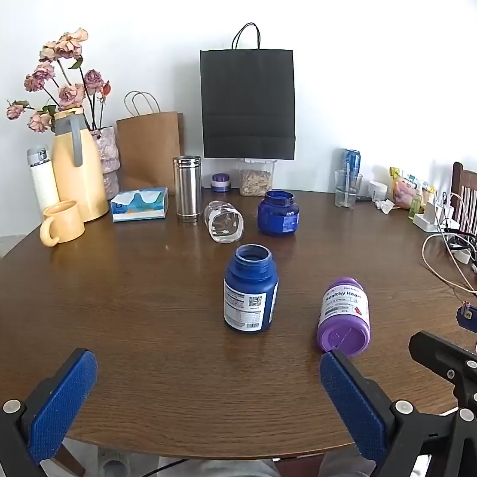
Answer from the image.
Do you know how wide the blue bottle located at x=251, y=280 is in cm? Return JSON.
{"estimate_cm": 5.9}
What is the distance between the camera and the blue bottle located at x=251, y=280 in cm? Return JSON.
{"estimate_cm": 27.6}
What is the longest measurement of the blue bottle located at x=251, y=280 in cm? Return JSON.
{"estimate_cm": 10.3}
